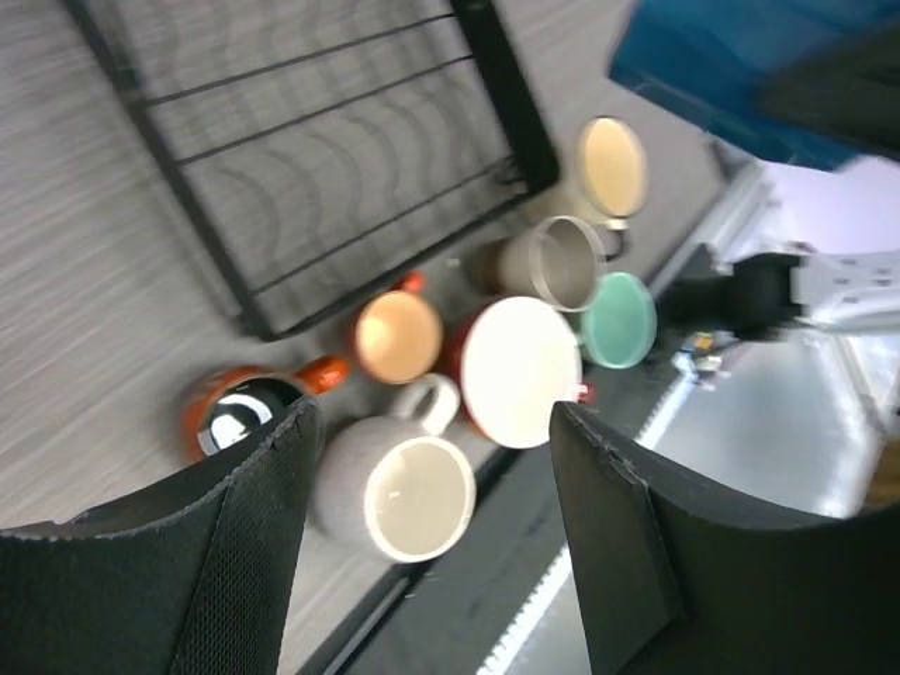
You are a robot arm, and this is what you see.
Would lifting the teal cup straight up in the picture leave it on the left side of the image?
no
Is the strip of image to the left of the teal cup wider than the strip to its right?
yes
